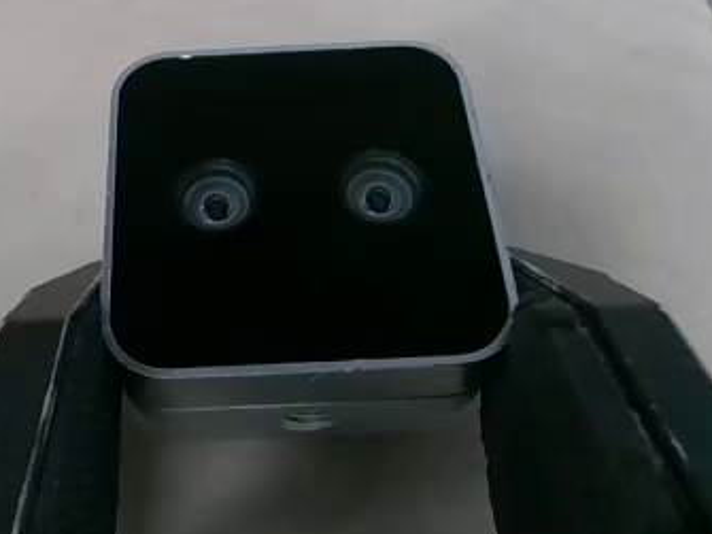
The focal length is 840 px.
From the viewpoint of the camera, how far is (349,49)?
9.7 centimetres

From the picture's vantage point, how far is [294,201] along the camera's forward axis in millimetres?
87

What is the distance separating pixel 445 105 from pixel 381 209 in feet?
0.05

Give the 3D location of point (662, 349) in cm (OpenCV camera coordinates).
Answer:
(2.5, 0.7, 7.5)

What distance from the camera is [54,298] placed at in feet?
0.28

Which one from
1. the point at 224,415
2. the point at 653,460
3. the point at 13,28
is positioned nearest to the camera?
the point at 653,460

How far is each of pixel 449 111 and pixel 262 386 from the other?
0.121 feet

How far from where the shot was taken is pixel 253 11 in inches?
5.41

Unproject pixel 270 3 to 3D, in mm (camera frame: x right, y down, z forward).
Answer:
(-14, -44, 139)

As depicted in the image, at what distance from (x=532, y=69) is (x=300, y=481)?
7.8 cm

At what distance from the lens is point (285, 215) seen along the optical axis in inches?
3.41

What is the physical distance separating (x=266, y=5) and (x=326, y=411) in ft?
0.25

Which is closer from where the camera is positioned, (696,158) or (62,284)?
(62,284)

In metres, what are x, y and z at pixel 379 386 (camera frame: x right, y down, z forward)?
(0.002, 0.011, 0.084)

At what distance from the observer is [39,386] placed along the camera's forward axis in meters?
0.07

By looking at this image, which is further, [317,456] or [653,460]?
[317,456]

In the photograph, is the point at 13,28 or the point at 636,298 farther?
the point at 13,28

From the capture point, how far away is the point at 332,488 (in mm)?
96

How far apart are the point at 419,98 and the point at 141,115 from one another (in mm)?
31

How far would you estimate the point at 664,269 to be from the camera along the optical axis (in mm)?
122

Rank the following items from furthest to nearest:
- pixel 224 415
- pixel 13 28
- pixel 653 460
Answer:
pixel 13 28, pixel 224 415, pixel 653 460

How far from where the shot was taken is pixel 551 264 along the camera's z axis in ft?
0.31

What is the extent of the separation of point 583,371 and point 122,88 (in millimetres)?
55
